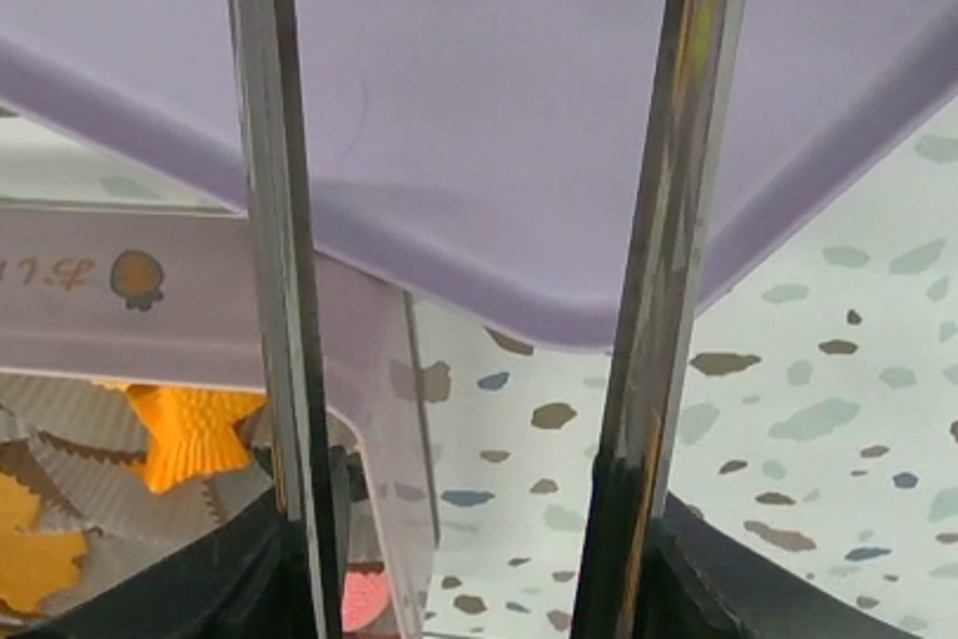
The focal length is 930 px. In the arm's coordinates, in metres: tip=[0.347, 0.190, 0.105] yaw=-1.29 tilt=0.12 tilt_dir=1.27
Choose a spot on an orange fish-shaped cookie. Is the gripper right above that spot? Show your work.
Orange fish-shaped cookie: pixel (189, 423)
Going straight down, the gripper lands at: (513, 145)
Gap right in the picture ≈ -0.081 m
Gap up in the picture ≈ -0.066 m
Picture right, in the arm's axes = (cos(yaw), sin(yaw)) = (cos(-1.29), sin(-1.29)) = (0.277, -0.961)
Picture up, in the arm's axes = (-sin(yaw), cos(yaw)) = (0.961, 0.277)
Move = gap right * picture right + gap up * picture up = -0.081 * (0.277, -0.961) + (-0.066) * (0.961, 0.277) = (-0.086, 0.060) m
Target = tip + move = (0.347, 0.190) + (-0.086, 0.060) = (0.261, 0.250) m
Length of the move = sqrt((-0.086)^2 + 0.060^2) = 0.105 m
Lined up (within 0.02 m)? 0.105 >= 0.02, so no
